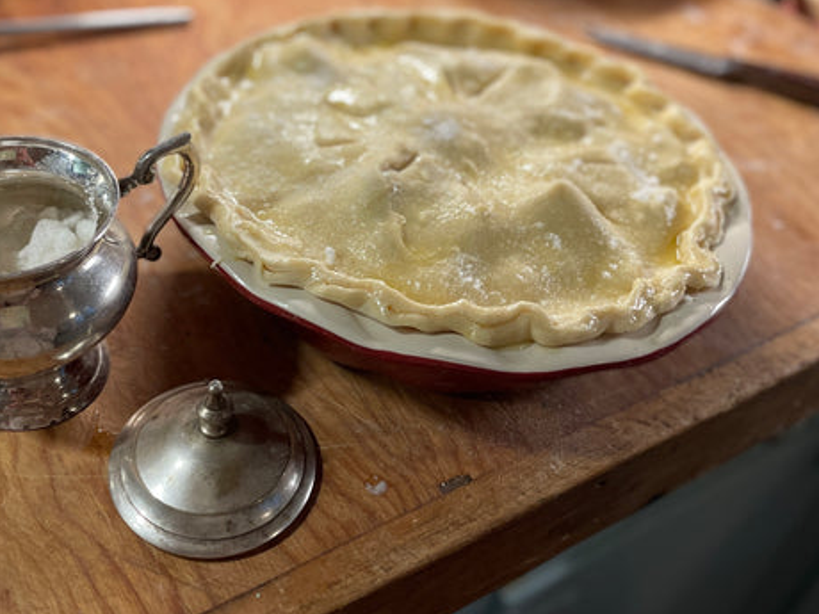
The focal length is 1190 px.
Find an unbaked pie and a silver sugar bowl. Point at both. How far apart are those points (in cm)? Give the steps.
Unbaked pie: pixel (458, 177), depth ≈ 54.4 cm
Silver sugar bowl: pixel (0, 269), depth ≈ 45.6 cm
Difference across the image ≈ 18.9 cm
Depth difference = 54.4 - 45.6 = 8.8 cm
Distance = √(difference across the image² + depth difference²) = √(18.9² + 8.8²) = 20.8 cm
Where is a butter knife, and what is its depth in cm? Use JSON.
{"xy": [766, 77], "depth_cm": 72.4}
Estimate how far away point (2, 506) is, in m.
0.46
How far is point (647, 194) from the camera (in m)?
0.55
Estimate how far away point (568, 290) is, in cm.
50.0
